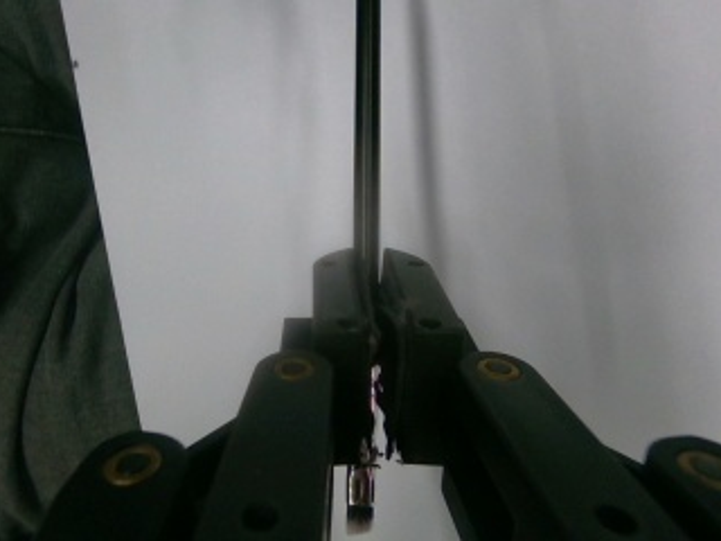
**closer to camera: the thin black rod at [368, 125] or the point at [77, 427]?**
Should be the thin black rod at [368, 125].

